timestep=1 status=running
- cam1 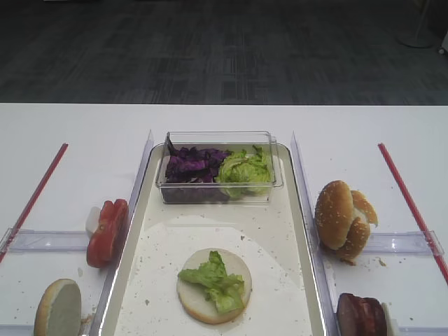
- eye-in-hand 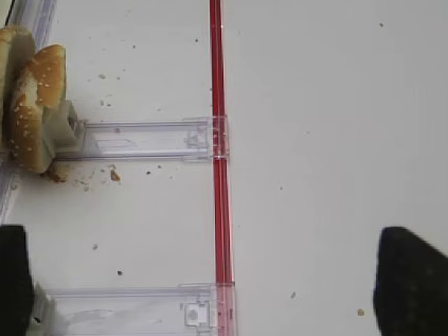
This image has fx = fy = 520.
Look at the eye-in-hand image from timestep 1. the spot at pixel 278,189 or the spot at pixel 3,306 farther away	the spot at pixel 278,189
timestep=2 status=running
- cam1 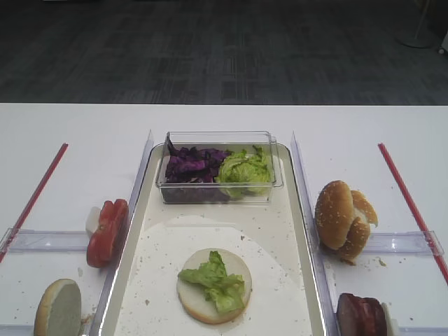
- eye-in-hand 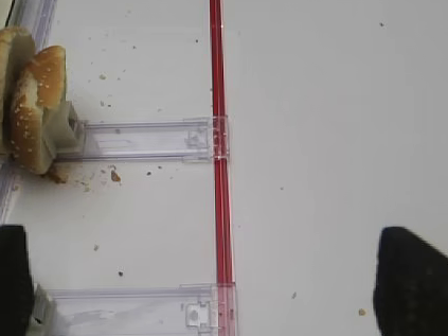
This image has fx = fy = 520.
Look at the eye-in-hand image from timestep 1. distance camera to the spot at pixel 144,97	431 millimetres
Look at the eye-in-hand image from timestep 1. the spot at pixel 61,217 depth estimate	372 millimetres
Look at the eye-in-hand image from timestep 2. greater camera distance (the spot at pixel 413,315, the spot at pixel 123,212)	the spot at pixel 123,212
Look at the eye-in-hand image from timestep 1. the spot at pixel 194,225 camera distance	370 millimetres
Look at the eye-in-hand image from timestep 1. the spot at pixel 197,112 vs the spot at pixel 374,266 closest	the spot at pixel 374,266
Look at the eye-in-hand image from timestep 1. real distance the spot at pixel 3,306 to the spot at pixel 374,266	292 millimetres
